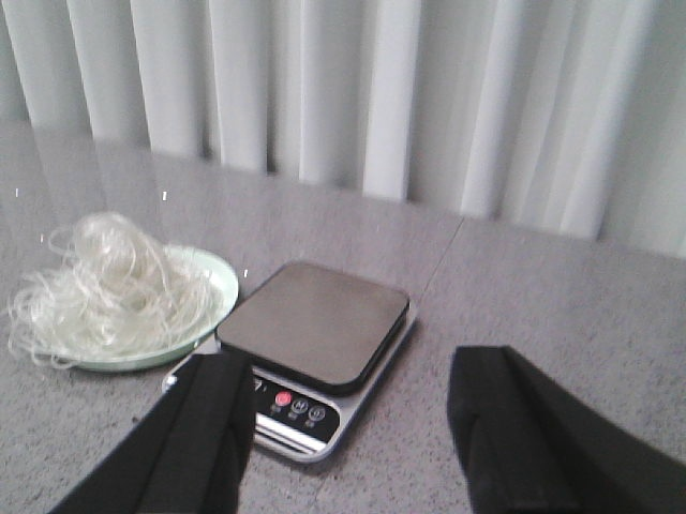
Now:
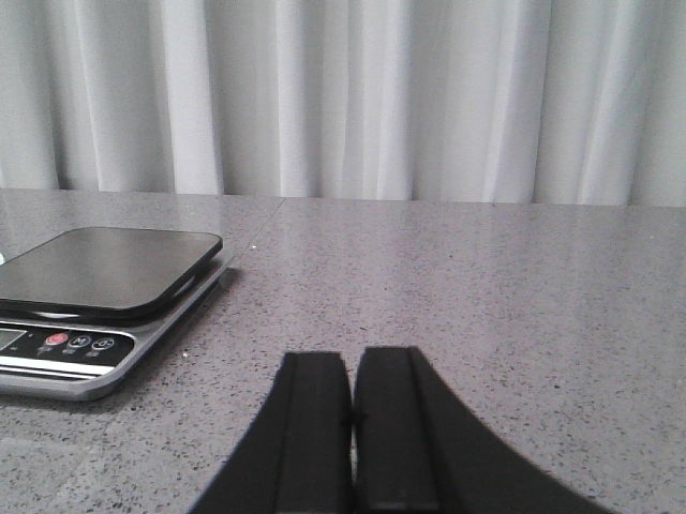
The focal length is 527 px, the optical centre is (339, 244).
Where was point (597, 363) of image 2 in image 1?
out of view
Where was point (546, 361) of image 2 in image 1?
out of view
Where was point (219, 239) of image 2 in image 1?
[406, 300]
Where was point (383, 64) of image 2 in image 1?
[596, 104]
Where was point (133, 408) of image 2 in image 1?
[335, 477]
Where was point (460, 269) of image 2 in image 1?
[637, 366]
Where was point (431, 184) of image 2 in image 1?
[622, 228]
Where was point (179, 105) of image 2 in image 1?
[379, 116]
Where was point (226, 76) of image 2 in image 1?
[428, 94]
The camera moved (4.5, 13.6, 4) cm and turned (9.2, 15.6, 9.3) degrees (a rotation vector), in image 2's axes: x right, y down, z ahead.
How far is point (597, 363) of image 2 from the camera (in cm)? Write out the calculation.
Match in image 1: out of view, so can't triangulate
Depth ≈ 33.7 cm
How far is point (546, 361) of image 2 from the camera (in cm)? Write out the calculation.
Match in image 1: out of view, so can't triangulate
Depth ≈ 33.9 cm
